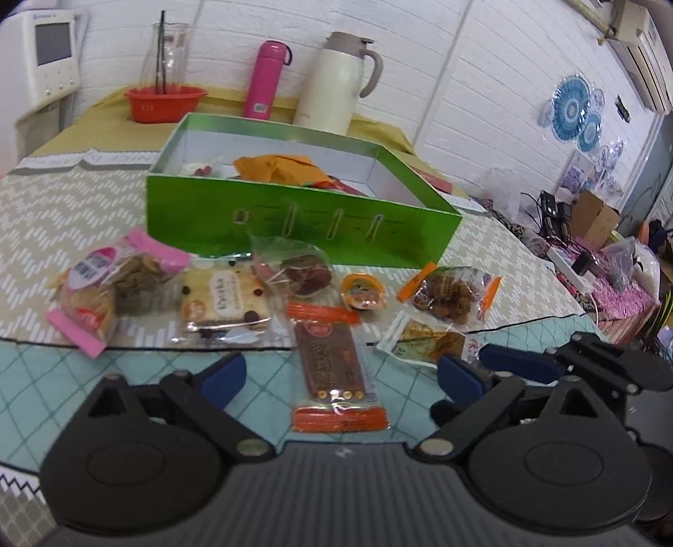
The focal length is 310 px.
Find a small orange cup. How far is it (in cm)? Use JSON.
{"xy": [364, 290], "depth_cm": 24.7}
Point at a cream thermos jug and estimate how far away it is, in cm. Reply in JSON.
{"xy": [336, 83], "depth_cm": 58.9}
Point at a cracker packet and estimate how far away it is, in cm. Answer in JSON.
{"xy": [223, 298], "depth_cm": 19.0}
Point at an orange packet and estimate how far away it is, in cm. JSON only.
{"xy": [282, 165], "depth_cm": 26.7}
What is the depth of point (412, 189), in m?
0.36
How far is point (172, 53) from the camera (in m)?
0.42
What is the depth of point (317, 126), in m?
0.64
